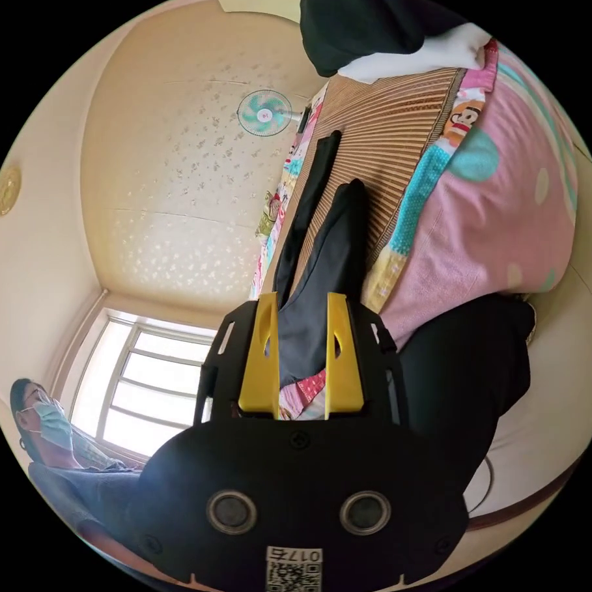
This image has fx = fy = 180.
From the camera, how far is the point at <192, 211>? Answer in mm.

1376 mm

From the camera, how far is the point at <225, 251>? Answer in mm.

1694 mm

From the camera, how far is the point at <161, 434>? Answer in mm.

1196 mm

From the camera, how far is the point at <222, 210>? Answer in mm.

1414 mm

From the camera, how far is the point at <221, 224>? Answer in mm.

1501 mm

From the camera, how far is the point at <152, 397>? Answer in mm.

1414 mm

